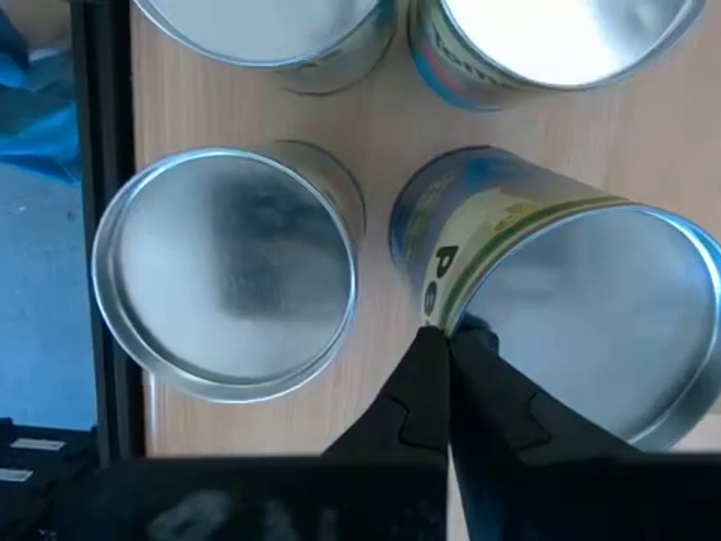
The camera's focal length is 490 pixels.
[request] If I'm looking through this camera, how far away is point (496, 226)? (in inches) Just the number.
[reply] 4.2
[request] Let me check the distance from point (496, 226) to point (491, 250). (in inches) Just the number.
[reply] 0.4
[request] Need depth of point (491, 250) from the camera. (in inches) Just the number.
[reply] 3.9
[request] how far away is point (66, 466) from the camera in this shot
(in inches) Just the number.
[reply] 16.8
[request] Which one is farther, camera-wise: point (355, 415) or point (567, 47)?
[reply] point (355, 415)
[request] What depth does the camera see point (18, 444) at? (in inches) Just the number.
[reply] 18.2
